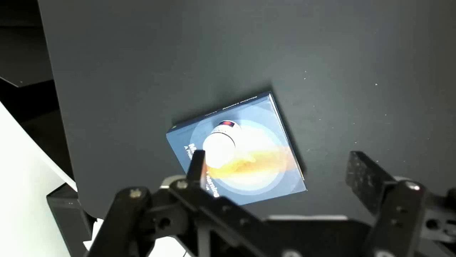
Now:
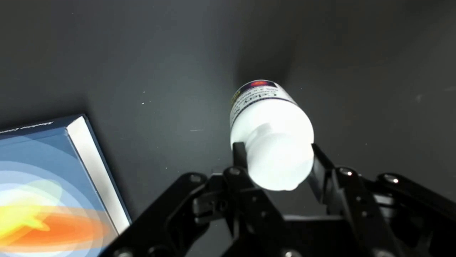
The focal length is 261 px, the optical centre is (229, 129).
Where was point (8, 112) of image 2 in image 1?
[229, 97]
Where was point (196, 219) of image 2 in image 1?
on the gripper
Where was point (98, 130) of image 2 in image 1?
[277, 100]
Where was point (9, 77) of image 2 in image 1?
[231, 76]
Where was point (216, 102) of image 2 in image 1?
[351, 70]
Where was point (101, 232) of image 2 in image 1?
[285, 160]
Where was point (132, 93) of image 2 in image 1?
[298, 73]
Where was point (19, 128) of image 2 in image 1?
[238, 103]
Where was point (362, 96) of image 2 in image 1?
out of view
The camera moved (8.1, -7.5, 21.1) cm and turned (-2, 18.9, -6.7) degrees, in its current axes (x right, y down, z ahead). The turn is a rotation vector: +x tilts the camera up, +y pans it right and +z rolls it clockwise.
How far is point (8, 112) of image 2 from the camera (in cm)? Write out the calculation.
In image 1: (229, 97)
Lens distortion: small
Corrected for the turn = (229, 97) rotated by (2, -18.9, 6.7) degrees = (144, 81)
Parallax in x = 144 - 8 = 136 px
Pixels from centre = 144 - 229 = -85 px
Depth = (focal length · move right - pixels from centre · move ahead) / parallax = (261 · 8.1 - (-85) · 21.1) / 136 = (2114.1 - (-1793.5)) / 136 = 3907.6 / 136 = 28.7 cm
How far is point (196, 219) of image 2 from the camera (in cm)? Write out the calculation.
In image 1: it moves with the camera, so can't triangulate
Estimated depth ≈ 11.6 cm
